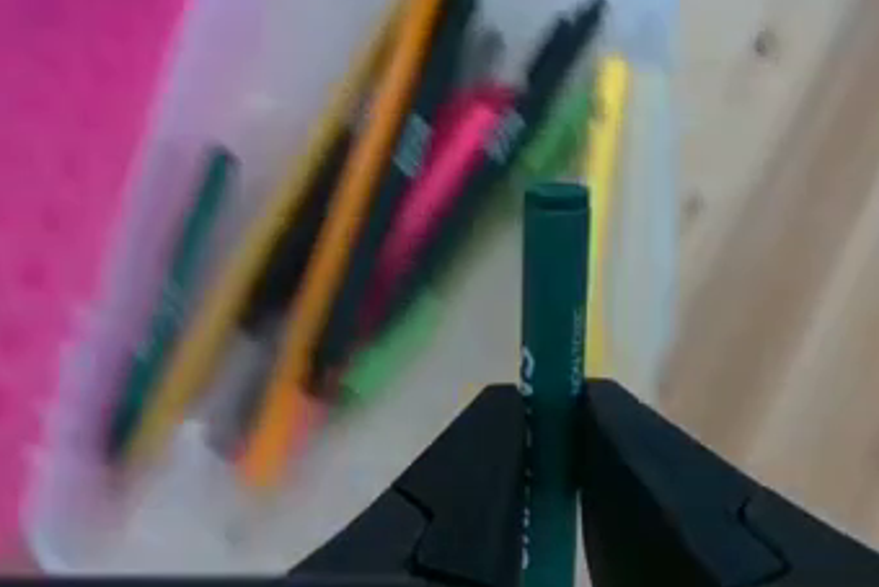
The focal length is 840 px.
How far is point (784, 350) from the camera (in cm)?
25.4
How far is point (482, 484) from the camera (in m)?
0.075
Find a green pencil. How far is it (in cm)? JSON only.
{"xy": [171, 306], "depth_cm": 20.9}
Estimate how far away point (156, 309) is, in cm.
20.7
